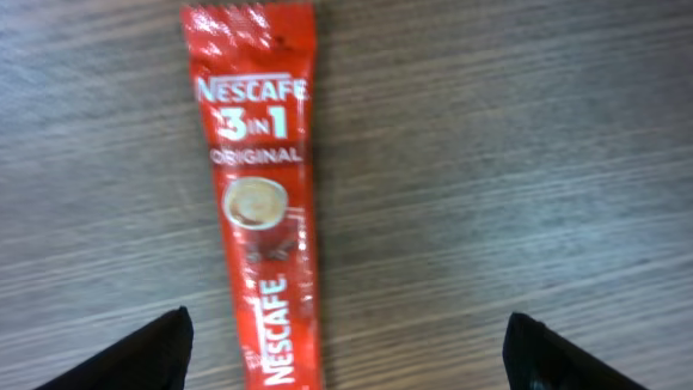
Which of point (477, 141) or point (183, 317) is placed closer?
point (183, 317)

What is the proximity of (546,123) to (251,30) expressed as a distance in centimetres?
9.8

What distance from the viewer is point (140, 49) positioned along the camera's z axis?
4.14 inches

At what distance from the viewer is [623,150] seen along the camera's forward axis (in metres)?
0.135

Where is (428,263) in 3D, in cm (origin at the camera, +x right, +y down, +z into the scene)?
(3.0, 2.5, 14.4)

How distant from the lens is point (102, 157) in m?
0.115

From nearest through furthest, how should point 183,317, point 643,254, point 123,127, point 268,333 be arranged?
1. point 183,317
2. point 123,127
3. point 268,333
4. point 643,254

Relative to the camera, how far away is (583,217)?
0.145 m

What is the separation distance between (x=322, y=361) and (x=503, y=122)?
0.372 ft

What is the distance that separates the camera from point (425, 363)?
6.43 inches

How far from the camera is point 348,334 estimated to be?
0.500ft

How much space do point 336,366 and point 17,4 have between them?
0.155 metres

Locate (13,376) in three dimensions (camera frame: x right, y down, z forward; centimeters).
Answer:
(-12.1, 6.6, 14.1)

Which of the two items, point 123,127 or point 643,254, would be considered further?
point 643,254

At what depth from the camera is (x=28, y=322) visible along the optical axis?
13.3cm

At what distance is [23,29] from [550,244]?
181mm

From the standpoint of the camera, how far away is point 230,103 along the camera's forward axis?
0.344 ft

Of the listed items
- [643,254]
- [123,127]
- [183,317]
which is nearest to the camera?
[183,317]

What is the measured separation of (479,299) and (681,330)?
0.104m

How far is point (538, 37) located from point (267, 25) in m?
0.081

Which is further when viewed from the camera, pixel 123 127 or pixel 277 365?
pixel 277 365

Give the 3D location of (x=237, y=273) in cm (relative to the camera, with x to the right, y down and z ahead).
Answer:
(-3.5, 2.5, 12.4)

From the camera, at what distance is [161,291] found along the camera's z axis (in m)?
0.135
